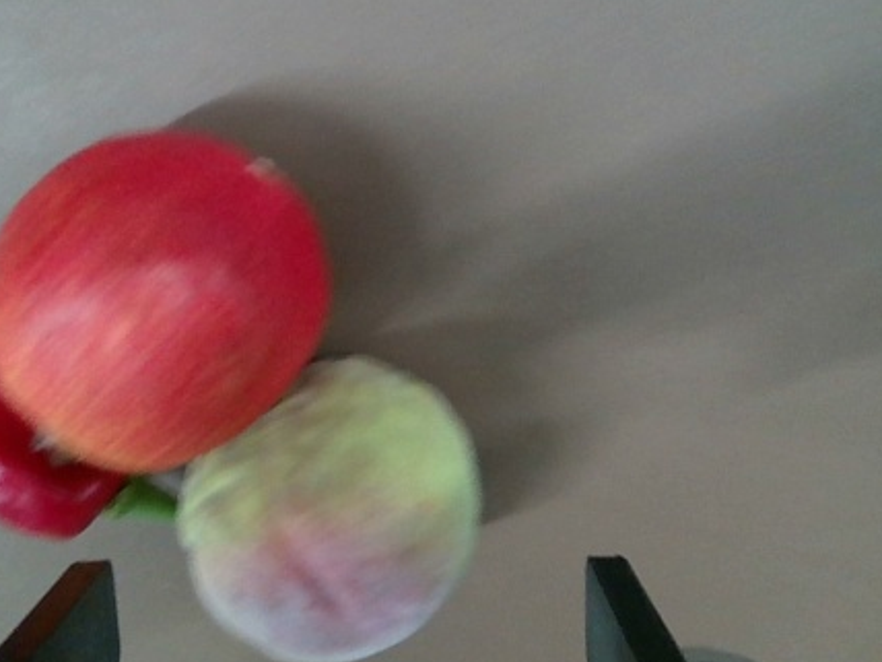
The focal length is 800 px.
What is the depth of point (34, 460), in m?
0.215
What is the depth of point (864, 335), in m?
0.213
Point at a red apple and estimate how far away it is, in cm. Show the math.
Position in the image: (149, 306)
Edges: (39, 425), (268, 163)
Size in the image = √((268 − 39)² + (425 − 163)²) = 348 px
Physical size ≈ 7.4 cm
Depth = focal length × physical size / size in the image = 800 × 7.4 / 348 = 17.0 cm
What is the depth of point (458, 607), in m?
0.259
